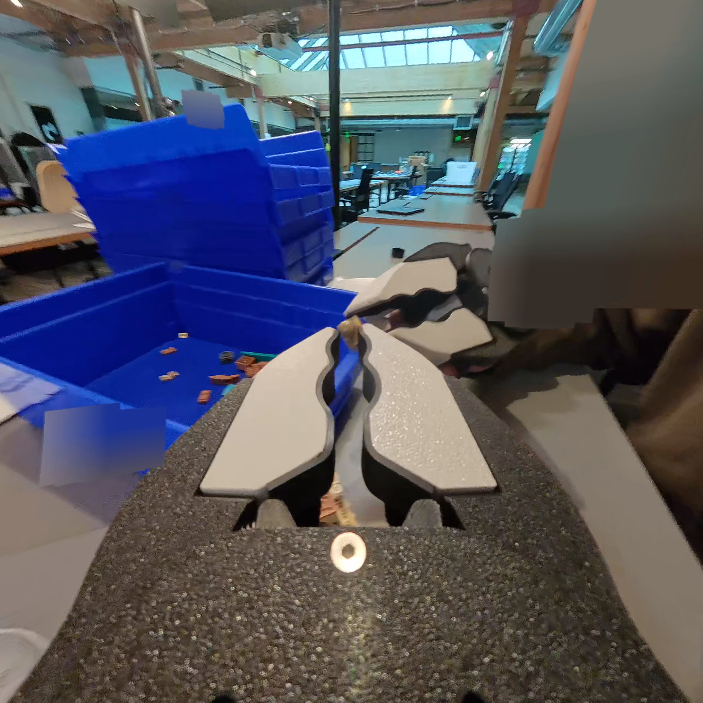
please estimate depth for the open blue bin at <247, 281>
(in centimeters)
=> about 35.1 centimeters
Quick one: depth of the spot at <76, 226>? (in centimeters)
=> about 146.6 centimeters
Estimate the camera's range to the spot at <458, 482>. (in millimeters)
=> about 65 millimeters
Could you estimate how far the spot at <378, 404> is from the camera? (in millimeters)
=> about 85 millimeters
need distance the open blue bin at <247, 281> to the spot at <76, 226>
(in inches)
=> about 69.1 inches
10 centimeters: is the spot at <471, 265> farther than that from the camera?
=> yes
